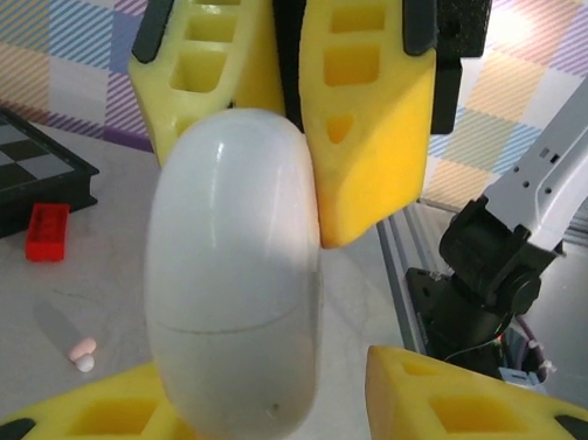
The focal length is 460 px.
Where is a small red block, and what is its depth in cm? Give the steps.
Pixel: (47, 227)
Edges: (28, 230), (64, 234)
Apparent size = sqrt((64 - 28)**2 + (234 - 230)**2) = 36 px
True size ~ 3.3 cm
Depth = focal length * true size / apparent size = 460 * 3.3 / 36 = 42.2 cm
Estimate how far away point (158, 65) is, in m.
0.091
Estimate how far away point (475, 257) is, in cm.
40.4
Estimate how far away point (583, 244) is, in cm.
77.8
